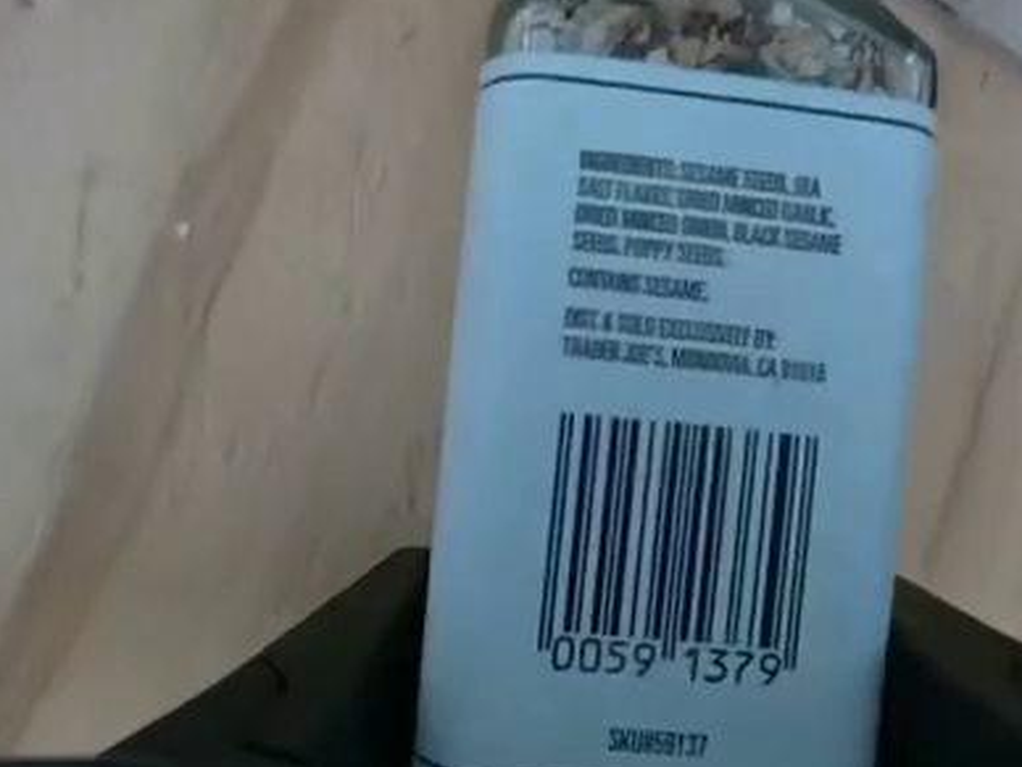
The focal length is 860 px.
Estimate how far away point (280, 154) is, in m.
0.106
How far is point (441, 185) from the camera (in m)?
0.110
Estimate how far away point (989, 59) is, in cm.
12.9
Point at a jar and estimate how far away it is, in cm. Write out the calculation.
Position in the image: (675, 391)
Edge pixels: (449, 393), (903, 439)
Apparent size = sqrt((903 - 449)^2 + (439 - 393)^2) = 456 px
Physical size: about 4.1 cm
Depth = focal length * physical size / apparent size = 860 * 4.1 / 456 = 7.7 cm
